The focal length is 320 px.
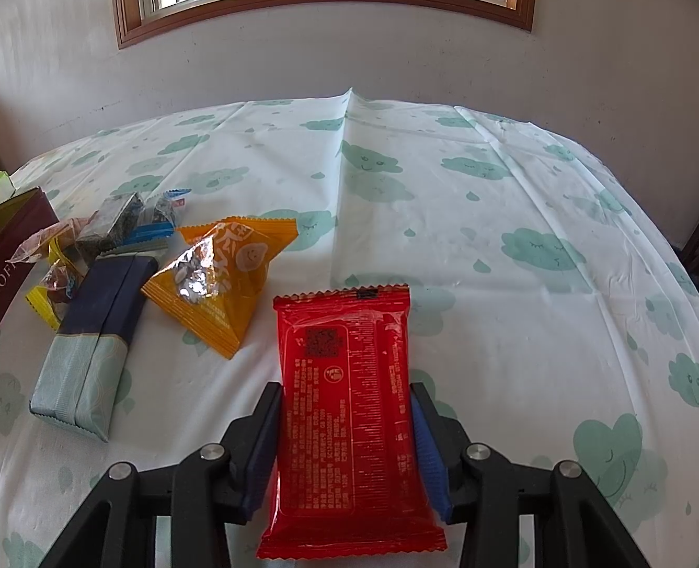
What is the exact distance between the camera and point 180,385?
12.6 centimetres

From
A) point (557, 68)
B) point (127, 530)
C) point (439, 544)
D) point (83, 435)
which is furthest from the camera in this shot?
point (557, 68)

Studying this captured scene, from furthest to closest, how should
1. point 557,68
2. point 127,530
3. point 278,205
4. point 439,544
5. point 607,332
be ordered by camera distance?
point 557,68
point 278,205
point 607,332
point 439,544
point 127,530

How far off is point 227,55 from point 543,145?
1079mm

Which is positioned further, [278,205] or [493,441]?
[278,205]

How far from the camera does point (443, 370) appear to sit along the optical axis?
136mm

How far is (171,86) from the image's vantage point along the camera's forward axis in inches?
37.43

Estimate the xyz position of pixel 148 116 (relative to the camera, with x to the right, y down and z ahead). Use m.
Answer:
(-0.835, -0.727, 1.029)

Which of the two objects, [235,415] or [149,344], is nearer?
[235,415]

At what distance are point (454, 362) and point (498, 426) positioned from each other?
36mm

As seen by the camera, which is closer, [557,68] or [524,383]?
[524,383]

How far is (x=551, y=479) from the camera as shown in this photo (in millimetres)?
61

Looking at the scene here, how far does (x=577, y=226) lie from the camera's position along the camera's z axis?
22.4 centimetres

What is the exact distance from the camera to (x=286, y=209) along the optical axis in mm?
219

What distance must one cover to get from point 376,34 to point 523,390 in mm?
1125

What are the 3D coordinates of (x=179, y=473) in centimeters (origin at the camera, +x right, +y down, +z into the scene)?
(-4.1, 4.5, 6.0)

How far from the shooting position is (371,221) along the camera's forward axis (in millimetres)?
210

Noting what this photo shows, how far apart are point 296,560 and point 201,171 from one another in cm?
30.4

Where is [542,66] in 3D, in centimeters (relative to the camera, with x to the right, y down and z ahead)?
(69.2, -79.6, 80.1)

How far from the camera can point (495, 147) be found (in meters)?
0.325

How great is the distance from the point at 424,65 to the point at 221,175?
976 mm

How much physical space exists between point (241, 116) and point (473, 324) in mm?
409

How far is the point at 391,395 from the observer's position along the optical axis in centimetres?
10.8
